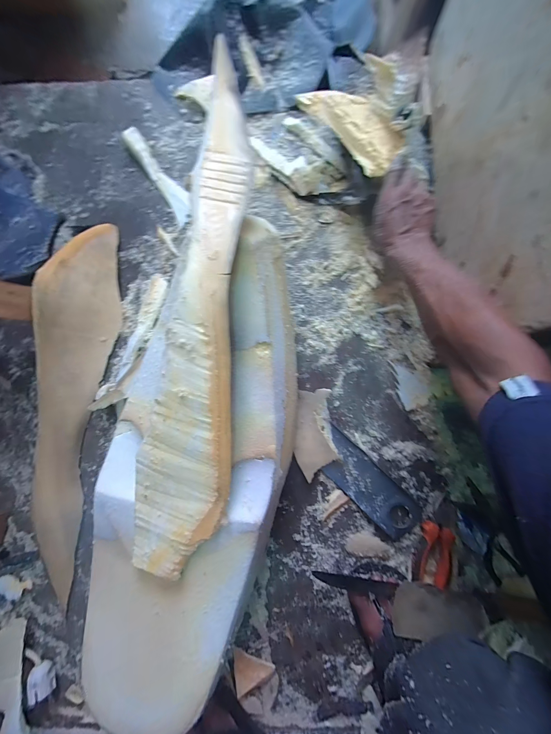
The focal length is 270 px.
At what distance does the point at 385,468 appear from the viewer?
0.479 metres

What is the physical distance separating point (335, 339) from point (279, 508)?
31.9 centimetres

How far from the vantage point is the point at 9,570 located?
0.476 meters

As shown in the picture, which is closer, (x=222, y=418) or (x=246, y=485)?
(x=222, y=418)

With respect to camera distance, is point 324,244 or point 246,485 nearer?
point 246,485

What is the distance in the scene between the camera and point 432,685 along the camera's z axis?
0.589 ft

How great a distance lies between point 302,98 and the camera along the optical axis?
44.1cm

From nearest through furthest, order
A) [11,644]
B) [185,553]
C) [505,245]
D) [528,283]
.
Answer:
[528,283] → [505,245] → [185,553] → [11,644]

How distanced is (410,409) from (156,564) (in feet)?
1.452

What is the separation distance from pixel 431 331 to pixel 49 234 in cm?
69.8

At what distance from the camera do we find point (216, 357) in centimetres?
31.4

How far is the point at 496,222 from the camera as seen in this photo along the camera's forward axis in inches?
12.58

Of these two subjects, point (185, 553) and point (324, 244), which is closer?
point (185, 553)

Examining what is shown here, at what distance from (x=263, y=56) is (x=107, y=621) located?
991mm

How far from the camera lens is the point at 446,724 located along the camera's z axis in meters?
0.160

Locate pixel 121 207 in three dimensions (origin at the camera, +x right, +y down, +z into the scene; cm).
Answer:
(-31.1, -32.3, 54.8)

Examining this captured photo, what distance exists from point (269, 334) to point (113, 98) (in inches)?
25.01

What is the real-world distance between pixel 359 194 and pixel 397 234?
122 mm

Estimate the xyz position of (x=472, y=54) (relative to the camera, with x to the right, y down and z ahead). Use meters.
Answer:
(0.273, -0.433, 0.376)

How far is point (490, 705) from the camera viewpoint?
157mm

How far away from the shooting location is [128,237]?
53.9cm

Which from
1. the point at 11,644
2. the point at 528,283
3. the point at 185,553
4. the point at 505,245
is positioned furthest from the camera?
the point at 11,644

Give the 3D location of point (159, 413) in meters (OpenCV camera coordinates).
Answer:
(-0.142, 0.056, 0.331)
